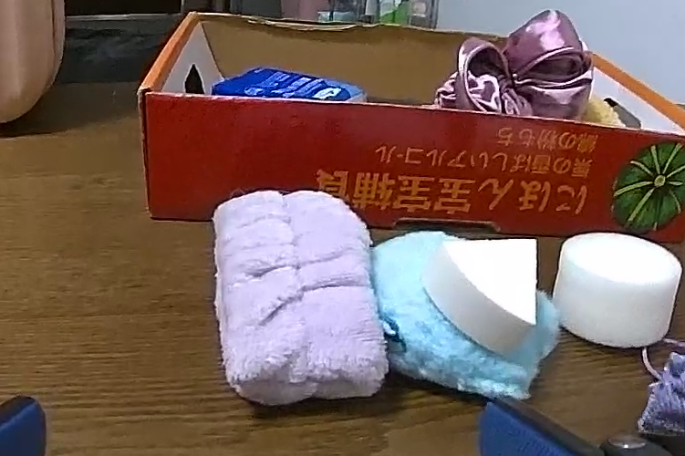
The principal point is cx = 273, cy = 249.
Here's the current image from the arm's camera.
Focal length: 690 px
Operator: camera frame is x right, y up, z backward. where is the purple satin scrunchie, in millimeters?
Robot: (152, 100, -372)
